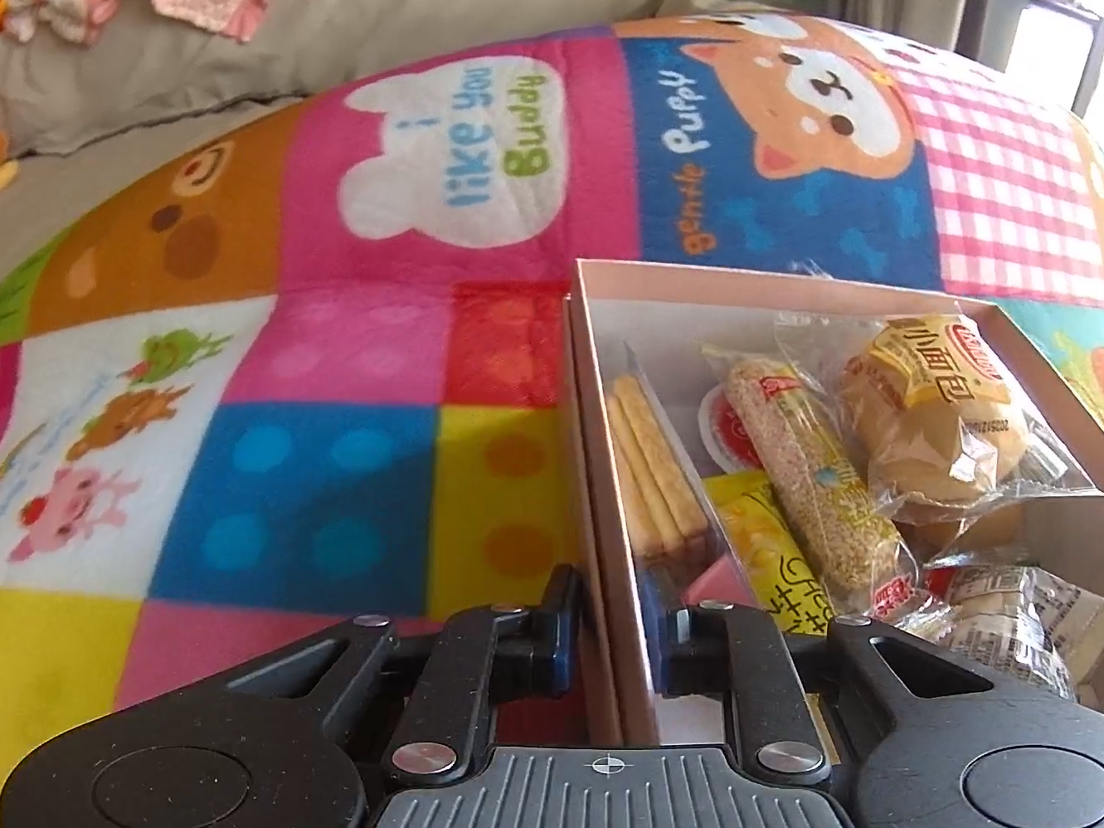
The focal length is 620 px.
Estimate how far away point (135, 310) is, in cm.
27.5
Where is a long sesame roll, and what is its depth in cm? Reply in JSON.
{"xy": [812, 486], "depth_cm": 17.2}
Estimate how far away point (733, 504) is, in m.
0.177
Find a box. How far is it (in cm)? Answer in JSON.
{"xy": [596, 478], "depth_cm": 13.4}
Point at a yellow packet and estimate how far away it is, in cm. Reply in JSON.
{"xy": [758, 536], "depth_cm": 16.9}
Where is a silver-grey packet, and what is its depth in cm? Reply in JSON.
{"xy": [1011, 619], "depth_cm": 14.1}
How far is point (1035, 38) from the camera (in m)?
1.921
